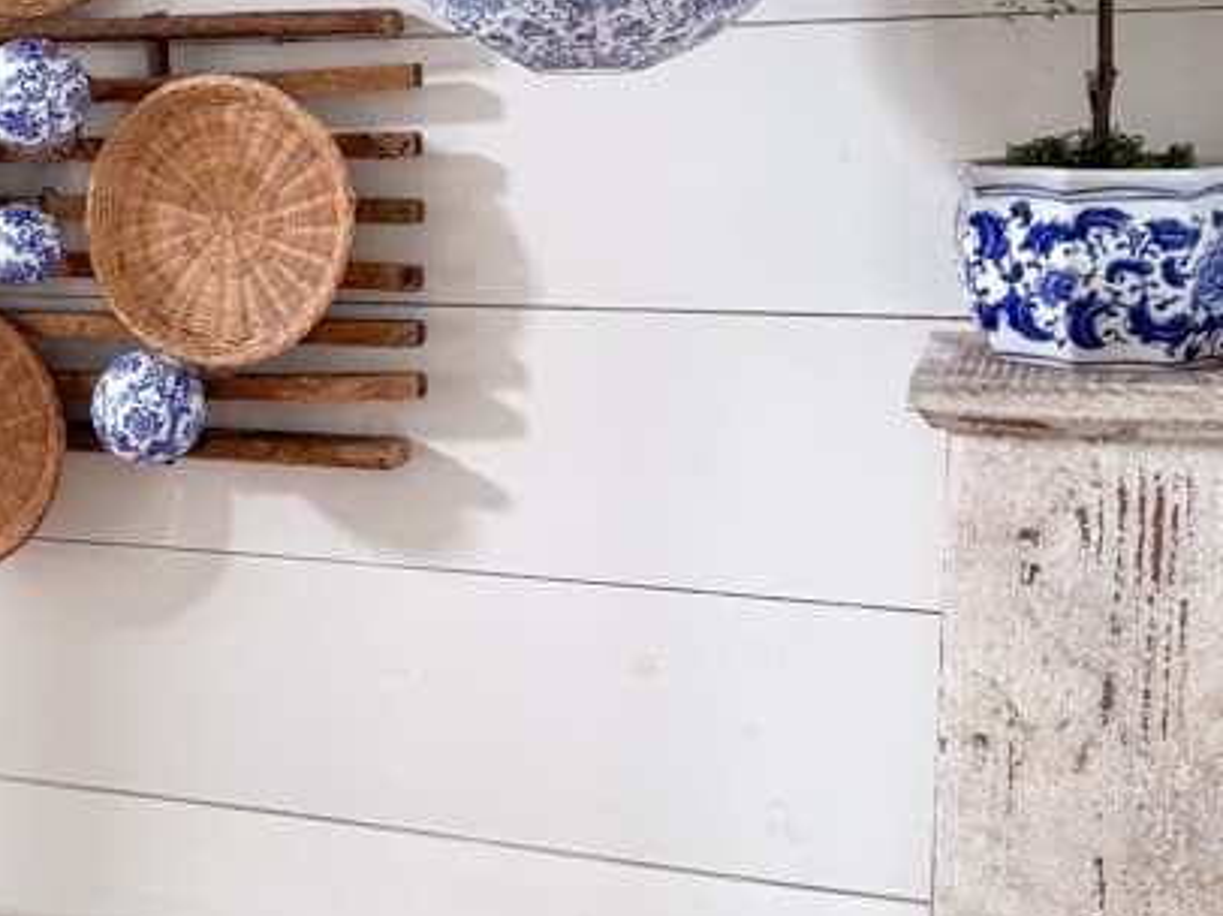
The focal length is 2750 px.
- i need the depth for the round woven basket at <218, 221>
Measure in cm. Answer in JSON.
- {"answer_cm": 221.7}
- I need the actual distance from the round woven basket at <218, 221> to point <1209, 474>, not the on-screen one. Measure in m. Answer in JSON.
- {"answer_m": 0.839}
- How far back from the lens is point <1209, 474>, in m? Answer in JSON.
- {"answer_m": 1.678}
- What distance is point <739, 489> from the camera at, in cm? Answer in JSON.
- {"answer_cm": 215.0}
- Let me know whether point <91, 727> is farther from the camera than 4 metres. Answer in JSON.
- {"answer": false}
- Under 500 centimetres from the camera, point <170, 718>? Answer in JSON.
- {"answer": true}
